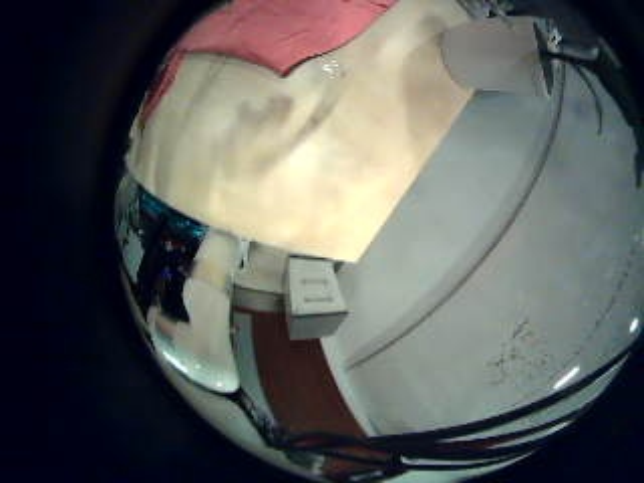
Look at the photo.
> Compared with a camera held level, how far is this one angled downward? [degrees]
49
